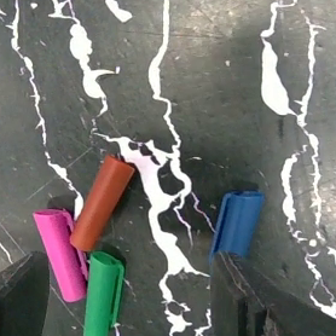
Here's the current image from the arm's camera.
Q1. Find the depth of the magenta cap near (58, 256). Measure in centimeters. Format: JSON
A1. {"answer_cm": 20.2}

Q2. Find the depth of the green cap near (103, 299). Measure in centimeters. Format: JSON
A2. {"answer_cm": 20.5}

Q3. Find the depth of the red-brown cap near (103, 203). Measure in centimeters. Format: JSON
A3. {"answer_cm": 18.8}

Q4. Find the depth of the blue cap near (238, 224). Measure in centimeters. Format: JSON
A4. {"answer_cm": 18.2}

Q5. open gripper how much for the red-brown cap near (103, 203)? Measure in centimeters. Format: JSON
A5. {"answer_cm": 1.1}

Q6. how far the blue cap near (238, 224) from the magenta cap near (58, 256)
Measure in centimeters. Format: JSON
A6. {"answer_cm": 7.7}

